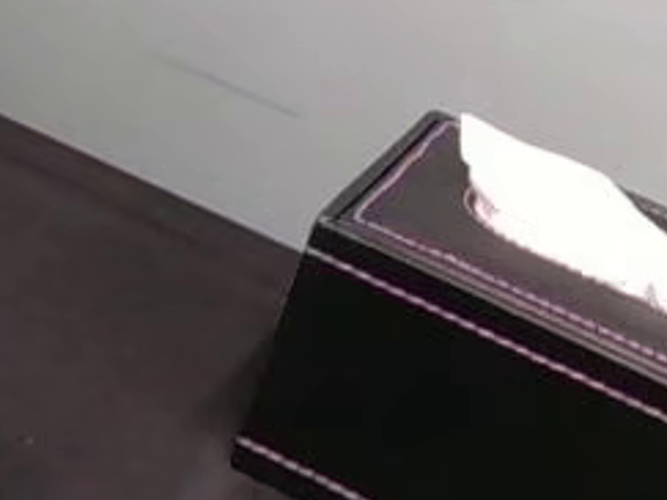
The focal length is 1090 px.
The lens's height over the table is 23.3 cm.
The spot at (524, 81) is 3.8 cm above the table.
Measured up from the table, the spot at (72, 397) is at 0.0 cm.
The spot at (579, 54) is 6.7 cm above the table.
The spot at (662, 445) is 7.8 cm above the table.
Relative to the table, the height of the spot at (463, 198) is 9.6 cm.
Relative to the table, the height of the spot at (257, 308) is 0.0 cm.
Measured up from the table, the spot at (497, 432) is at 5.8 cm.
